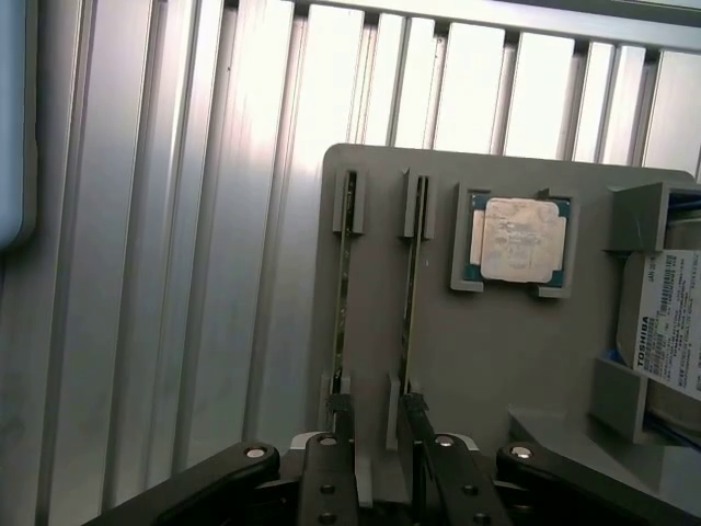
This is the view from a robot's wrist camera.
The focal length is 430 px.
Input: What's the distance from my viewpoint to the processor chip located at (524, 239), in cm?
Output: About 22.4 centimeters.
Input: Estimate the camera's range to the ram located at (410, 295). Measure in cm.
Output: About 23.2 centimeters.
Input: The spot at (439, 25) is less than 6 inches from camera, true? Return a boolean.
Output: False
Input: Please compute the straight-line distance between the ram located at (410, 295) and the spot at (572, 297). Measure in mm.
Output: About 92 millimeters.
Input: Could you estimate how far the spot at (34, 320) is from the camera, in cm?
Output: About 24.7 centimeters.
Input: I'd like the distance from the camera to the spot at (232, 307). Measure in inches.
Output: About 9.7 inches.
